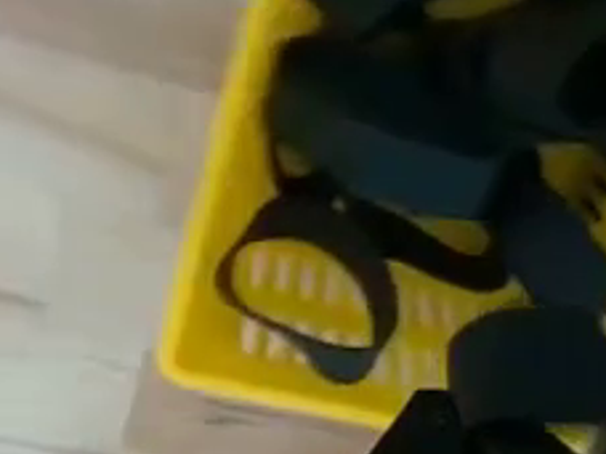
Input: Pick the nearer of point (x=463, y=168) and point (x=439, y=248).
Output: point (x=463, y=168)
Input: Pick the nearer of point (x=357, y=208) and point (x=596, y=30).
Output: point (x=596, y=30)
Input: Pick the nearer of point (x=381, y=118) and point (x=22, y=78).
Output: point (x=381, y=118)
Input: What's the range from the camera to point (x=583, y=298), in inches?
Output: 8.1
